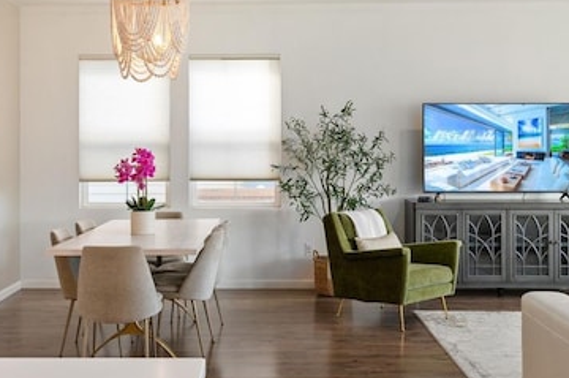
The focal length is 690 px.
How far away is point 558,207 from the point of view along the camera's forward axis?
252 inches

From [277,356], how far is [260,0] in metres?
3.48

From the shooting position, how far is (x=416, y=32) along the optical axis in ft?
22.2

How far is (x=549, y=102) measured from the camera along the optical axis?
267 inches

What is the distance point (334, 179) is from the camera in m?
6.58

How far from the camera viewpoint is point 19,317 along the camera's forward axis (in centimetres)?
546

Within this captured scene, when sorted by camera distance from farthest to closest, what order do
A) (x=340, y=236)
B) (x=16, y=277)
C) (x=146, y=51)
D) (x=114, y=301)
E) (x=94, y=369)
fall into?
(x=16, y=277) > (x=340, y=236) > (x=146, y=51) > (x=114, y=301) > (x=94, y=369)

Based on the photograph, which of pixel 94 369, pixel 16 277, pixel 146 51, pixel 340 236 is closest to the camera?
pixel 94 369

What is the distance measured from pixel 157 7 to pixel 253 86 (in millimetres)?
2300

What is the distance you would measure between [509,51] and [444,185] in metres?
1.50

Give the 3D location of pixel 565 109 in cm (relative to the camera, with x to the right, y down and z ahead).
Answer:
(259, -74, 658)

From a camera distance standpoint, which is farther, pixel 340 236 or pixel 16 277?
pixel 16 277

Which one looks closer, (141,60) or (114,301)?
(114,301)

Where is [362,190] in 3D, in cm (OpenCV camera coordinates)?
(73, 1, 660)

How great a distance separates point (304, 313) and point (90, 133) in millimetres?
2743

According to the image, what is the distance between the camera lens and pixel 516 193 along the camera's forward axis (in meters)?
6.66

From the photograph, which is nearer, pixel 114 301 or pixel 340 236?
pixel 114 301

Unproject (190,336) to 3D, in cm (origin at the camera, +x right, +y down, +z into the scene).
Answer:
(-68, 105, 495)

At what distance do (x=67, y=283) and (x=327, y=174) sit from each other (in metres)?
2.85

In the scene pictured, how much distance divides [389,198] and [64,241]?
11.3ft

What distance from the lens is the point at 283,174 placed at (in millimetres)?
6697

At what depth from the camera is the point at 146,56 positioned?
15.0 feet

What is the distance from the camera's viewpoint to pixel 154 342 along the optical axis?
442cm
